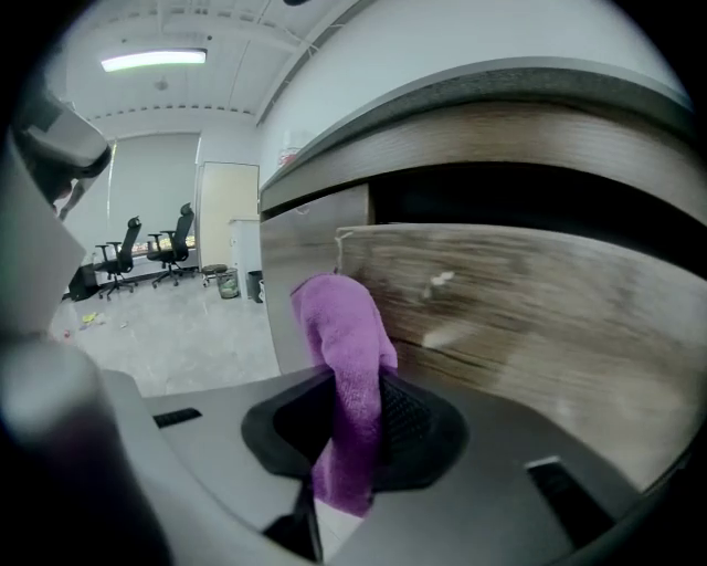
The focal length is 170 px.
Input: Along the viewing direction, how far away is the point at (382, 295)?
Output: 106 mm
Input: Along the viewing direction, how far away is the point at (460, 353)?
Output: 78 mm
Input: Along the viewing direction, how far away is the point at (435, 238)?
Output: 79 mm
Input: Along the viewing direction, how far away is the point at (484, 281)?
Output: 66 mm
